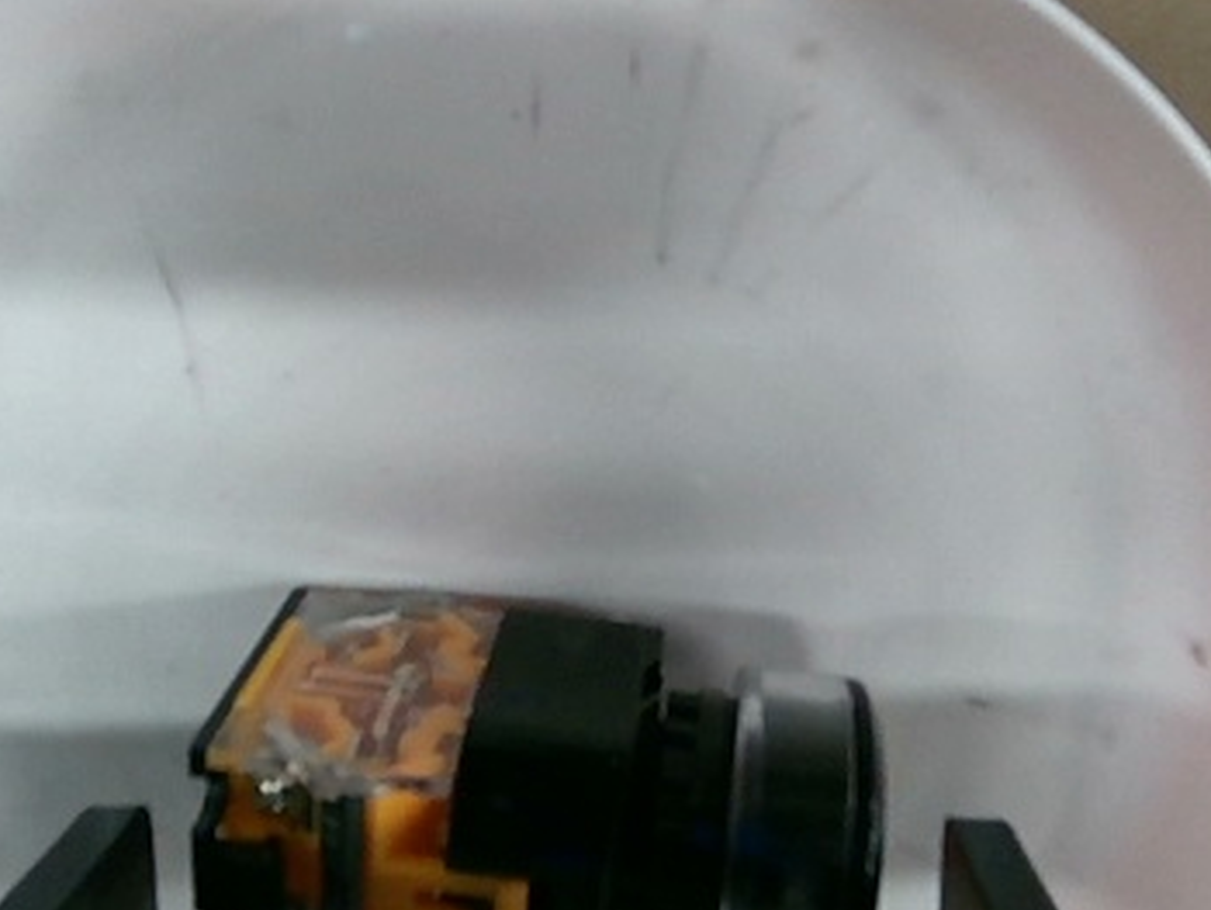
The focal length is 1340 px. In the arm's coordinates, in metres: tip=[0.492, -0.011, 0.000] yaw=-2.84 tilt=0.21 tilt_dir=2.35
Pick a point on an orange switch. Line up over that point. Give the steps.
Orange switch: at (506, 825)
Going straight down, the gripper lands at: (558, 825)
Gap right in the image ≈ -0.006 m
Gap up in the image ≈ 0.026 m
Image right, in the arm's axes = (cos(yaw), sin(yaw)) = (cos(-2.84), sin(-2.84)) = (-0.955, -0.297)
Image up, in the arm's axes = (-sin(yaw), cos(yaw)) = (0.297, -0.955)
Move = gap right × image right + gap up × image up = -0.006 × (-0.955, -0.297) + 0.026 × (0.297, -0.955) = (0.013, -0.023) m
New position = tip + move = (0.492, -0.011) + (0.013, -0.023) = (0.505, -0.034) m
Distance to move = √(0.013² + (-0.023)²) = 0.026 m
Lined up before moving (within 0.02 m)? 0.026 ≥ 0.02, so no
